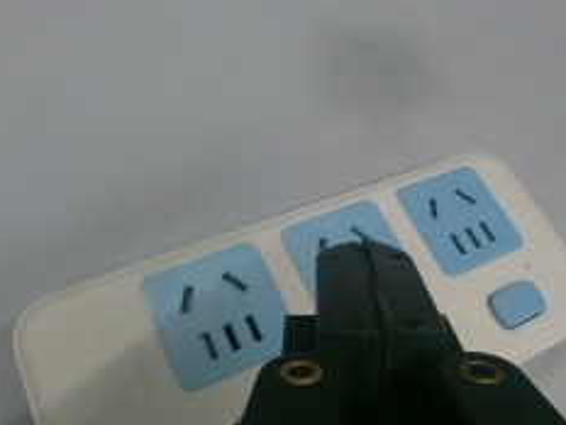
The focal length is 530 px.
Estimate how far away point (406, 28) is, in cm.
26.1
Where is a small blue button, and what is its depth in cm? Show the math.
Position in the image: (515, 304)
Endpoints: (507, 286), (525, 320)
Apparent span = sqrt((525 - 507)**2 + (320 - 286)**2) = 38 px
Actual span ~ 1.2 cm
Distance = focal length * actual span / apparent span = 530 * 1.2 / 38 = 16.7 cm
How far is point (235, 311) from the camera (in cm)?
14.4
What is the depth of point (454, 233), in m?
0.171
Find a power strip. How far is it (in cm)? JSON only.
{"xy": [142, 345], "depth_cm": 13.5}
